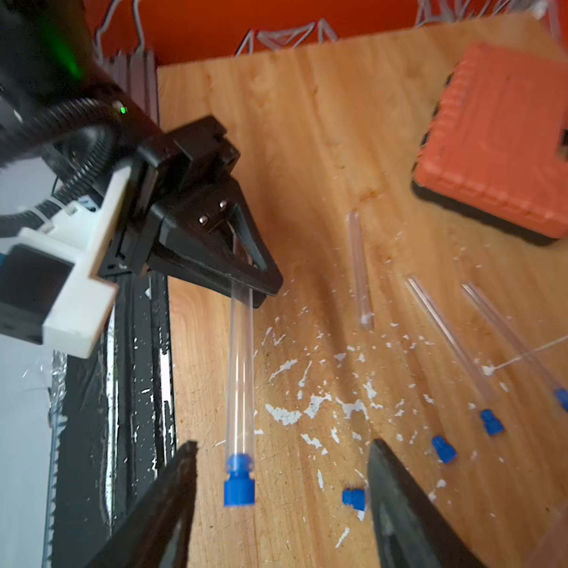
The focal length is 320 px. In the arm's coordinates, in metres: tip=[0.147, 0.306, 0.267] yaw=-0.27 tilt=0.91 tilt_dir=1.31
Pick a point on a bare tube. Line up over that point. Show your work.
Bare tube: pixel (360, 268)
Spot straight below the gripper: (287, 446)
Offset right in the picture ≈ 0.090 m
Offset up in the picture ≈ 0.188 m
Picture right, in the arm's axes = (cos(yaw), sin(yaw)) = (cos(-0.27), sin(-0.27)) = (0.964, -0.267)
Picture up, in the arm's axes = (-sin(yaw), cos(yaw)) = (0.267, 0.964)
Move = offset right · picture right + offset up · picture up = 0.090 · (0.964, -0.267) + 0.188 · (0.267, 0.964) = (0.137, 0.157) m
New position = tip + move = (0.147, 0.306) + (0.137, 0.157) = (0.284, 0.463) m
Length of the move = √(0.137² + 0.157²) = 0.208 m
Lined up to begin with (within 0.02 m)? 0.208 ≥ 0.02, so no
